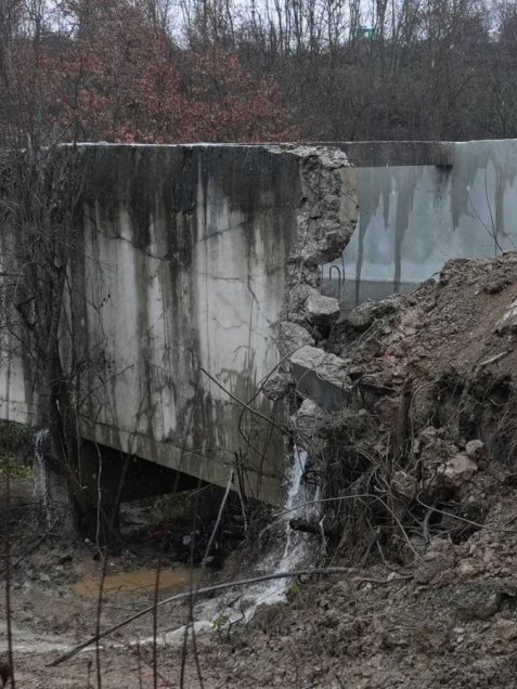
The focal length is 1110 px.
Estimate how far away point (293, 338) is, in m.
7.953
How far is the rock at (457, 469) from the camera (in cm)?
633.6
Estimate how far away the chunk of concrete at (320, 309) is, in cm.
796.9
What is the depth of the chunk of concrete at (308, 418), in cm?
741.4
